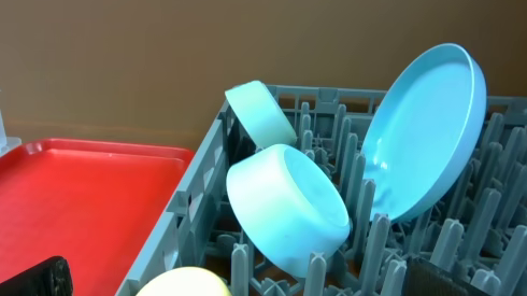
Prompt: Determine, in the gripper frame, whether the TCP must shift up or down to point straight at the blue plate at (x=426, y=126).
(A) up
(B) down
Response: (B)

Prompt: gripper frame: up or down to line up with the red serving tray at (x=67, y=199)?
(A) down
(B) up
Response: (A)

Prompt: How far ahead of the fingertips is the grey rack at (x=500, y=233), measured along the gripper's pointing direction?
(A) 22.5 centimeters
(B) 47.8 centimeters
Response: (A)

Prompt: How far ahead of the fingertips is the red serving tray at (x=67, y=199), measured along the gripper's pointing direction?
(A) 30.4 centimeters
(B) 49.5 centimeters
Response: (A)

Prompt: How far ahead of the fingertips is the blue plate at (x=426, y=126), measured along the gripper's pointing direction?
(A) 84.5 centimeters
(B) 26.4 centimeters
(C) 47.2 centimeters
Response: (B)

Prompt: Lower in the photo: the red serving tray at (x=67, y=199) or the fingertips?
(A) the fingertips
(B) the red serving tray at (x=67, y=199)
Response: (A)

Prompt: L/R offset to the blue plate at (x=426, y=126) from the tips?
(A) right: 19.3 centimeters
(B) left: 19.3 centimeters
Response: (A)

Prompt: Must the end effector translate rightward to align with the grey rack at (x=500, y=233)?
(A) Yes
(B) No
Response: (A)

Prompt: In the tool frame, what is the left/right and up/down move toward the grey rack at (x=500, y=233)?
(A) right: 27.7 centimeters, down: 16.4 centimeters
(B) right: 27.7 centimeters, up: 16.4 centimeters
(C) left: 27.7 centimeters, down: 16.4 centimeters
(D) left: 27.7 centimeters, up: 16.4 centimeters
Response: (A)

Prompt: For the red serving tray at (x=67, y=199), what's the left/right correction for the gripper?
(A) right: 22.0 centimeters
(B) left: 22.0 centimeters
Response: (B)

